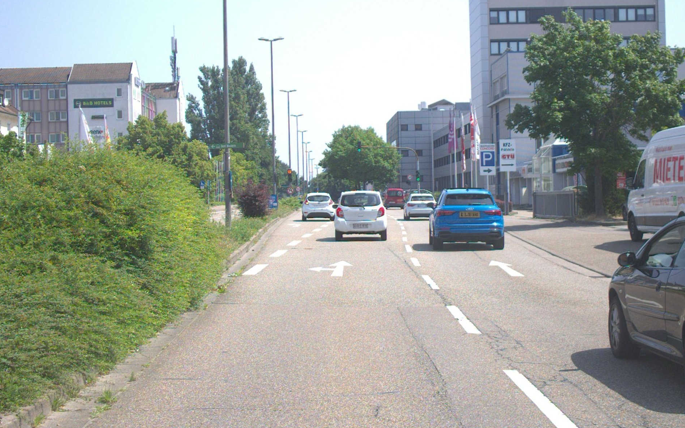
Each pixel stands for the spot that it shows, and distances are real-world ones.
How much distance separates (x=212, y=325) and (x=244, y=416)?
18.1 ft

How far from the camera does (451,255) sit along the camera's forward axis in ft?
95.0

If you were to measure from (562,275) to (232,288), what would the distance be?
21.7 feet

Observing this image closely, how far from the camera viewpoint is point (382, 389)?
9621 millimetres

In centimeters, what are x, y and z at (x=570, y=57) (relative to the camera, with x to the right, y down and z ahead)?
(849, -580, 4621)

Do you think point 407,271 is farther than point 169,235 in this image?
Yes

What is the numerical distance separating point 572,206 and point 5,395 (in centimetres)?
4753

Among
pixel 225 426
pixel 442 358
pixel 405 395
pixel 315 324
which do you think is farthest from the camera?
pixel 315 324

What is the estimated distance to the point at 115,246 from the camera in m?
12.0

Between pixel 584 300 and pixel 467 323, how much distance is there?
133 inches

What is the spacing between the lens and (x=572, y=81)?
154 feet

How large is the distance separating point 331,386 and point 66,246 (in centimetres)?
320

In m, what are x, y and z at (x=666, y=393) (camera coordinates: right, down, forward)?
(2.46, 1.35, 9.44)

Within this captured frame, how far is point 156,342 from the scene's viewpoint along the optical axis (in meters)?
11.9

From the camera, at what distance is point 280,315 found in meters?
15.1

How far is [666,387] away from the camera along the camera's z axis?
979 centimetres

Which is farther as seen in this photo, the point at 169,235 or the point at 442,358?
the point at 169,235

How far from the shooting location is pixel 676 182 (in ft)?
95.5

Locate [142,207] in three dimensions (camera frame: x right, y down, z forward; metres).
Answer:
(-2.00, -0.06, 12.43)

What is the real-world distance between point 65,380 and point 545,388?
3.69 m

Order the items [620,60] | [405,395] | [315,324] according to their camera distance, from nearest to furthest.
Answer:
[405,395]
[315,324]
[620,60]

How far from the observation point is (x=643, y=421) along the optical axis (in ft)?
27.2

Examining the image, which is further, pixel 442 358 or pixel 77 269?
pixel 442 358
